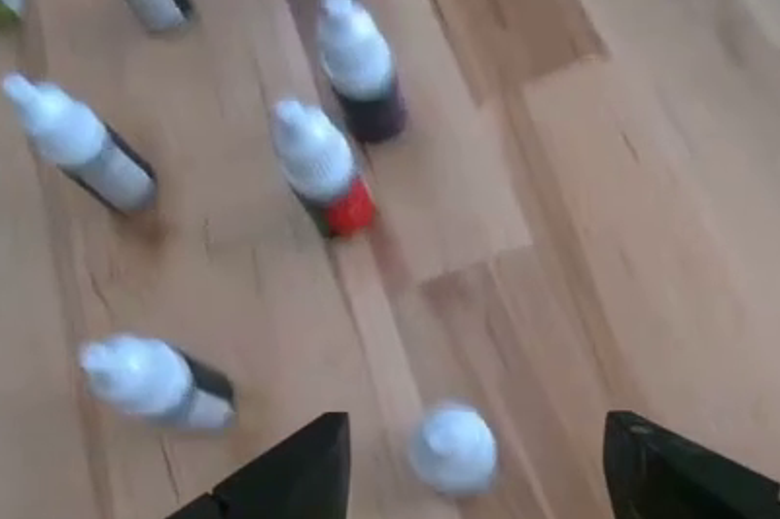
Input: Shift needed to aim at the red label near (x=351, y=212), excluding any forward motion in meters? Tell me briefly.
Output: Correction is 0.029m to the left and 0.025m up.
Input: The small white-capped bottle near (x=450, y=444), left or right of the fingertips, and how much in meters? Tell me briefly.
Output: That's 0.005m to the left.
Input: How far forward is the red label near (x=351, y=212), measured from the fingertips along where the gripper points in meters? Tell me briefly.
Output: 0.075m.
Input: Looking down the gripper's axis, how far ahead of the tips is the small white-capped bottle near (x=450, y=444) in meters? Tell me briefly.
Output: Approximately 0.006m.
